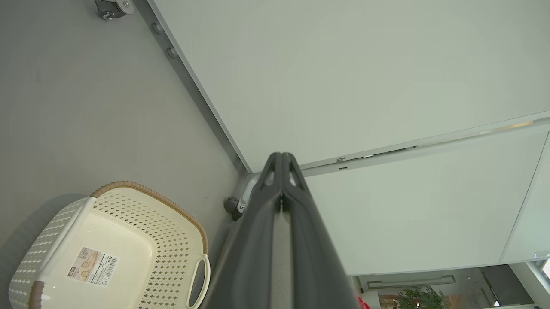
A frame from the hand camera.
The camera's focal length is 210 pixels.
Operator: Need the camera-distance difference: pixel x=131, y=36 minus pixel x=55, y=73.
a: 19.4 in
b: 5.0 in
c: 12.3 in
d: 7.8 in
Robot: d
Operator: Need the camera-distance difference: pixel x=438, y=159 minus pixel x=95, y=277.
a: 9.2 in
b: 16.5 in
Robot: b
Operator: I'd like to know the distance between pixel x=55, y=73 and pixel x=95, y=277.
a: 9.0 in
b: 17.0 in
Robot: b
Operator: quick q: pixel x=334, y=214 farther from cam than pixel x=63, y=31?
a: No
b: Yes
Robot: b
